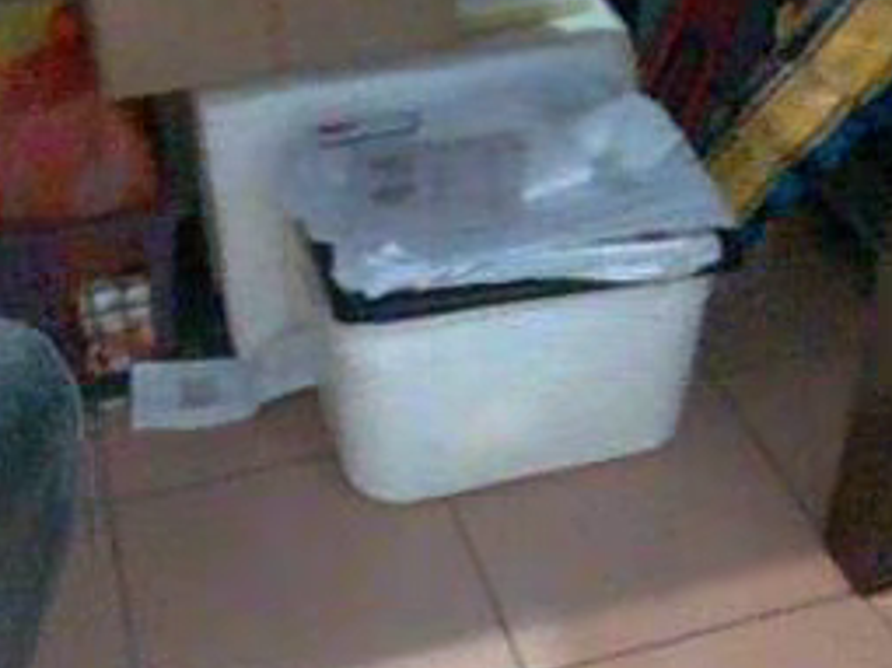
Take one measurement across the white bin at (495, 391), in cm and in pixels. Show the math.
Real size ≈ 29.9 cm
Edge pixels: (323, 398), (686, 384)
Apparent size = √((686 − 323)² + (398 − 384)²) = 363 px
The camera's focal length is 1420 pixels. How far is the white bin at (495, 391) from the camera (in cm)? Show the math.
Depth = focal length × real size ÷ apparent size = 1420 × 29.9 ÷ 363 = 117.0 cm
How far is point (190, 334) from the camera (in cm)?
131.6
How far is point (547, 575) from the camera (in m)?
1.122
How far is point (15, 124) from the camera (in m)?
1.146
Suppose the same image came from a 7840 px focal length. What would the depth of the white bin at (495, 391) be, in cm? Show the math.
Depth = focal length × real size ÷ apparent size = 7840 × 29.9 ÷ 363 = 645.8 cm
